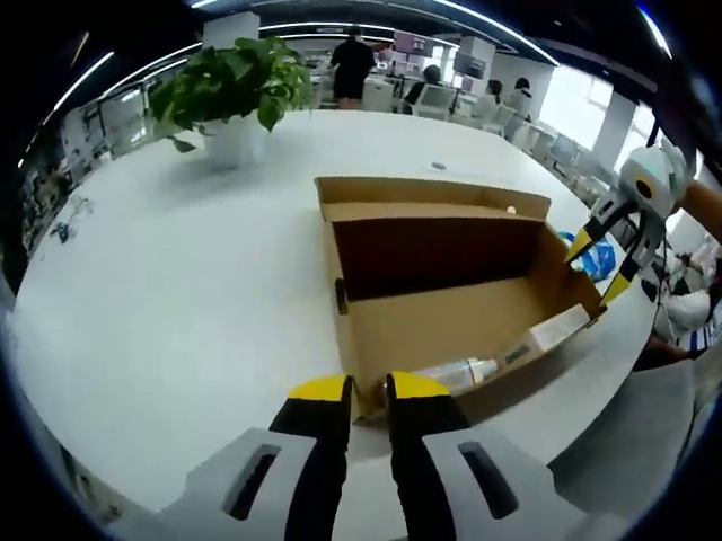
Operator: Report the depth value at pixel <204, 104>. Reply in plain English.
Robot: The camera sees pixel <204, 104> at a depth of 26.3 cm.
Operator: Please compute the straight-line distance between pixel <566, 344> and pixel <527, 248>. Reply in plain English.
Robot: The estimated distance from pixel <527, 248> to pixel <566, 344> is 15.4 cm.
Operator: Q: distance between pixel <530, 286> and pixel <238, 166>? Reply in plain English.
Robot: Pixel <238, 166> lies at a distance from pixel <530, 286> of about 60.4 cm.
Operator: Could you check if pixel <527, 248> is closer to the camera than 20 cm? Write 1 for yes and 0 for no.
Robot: 0
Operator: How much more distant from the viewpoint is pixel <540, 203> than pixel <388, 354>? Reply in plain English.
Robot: The front-to-back separation from pixel <388, 354> back to pixel <540, 203> is 6.0 cm.
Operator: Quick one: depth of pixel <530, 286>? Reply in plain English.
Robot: Along the camera's viewing axis, pixel <530, 286> is 29.5 cm out.
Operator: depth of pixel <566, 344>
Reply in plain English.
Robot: In this image, the depth of pixel <566, 344> is roughly 23.7 cm.
